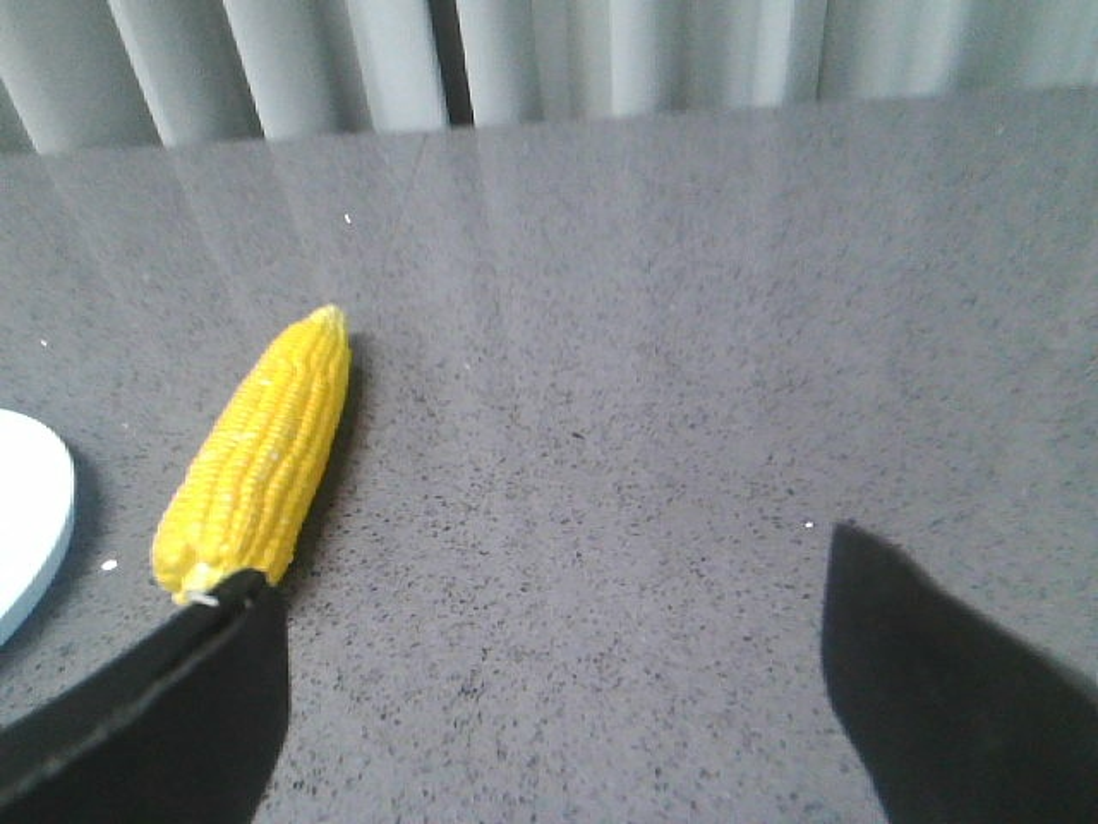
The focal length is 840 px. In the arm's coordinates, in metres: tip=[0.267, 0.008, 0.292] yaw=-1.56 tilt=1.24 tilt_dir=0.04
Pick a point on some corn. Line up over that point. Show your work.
Corn: pixel (234, 515)
Spot straight below the gripper: below the picture
Gap right in the picture ≈ -0.136 m
Gap up in the picture ≈ 0.148 m
Picture right, in the arm's axes = (cos(yaw), sin(yaw)) = (cos(-1.56), sin(-1.56)) = (0.011, -1.000)
Picture up, in the arm's axes = (-sin(yaw), cos(yaw)) = (1.000, 0.011)
Move = gap right * picture right + gap up * picture up = -0.136 * (0.011, -1.000) + 0.148 * (1.000, 0.011) = (0.147, 0.138) m
Target = tip + move = (0.267, 0.008) + (0.147, 0.138) = (0.414, 0.146) m
Length of the move = sqrt(0.147^2 + 0.138^2) = 0.202 m
Lined up already (within 0.02 m)? 0.202 >= 0.02, so no
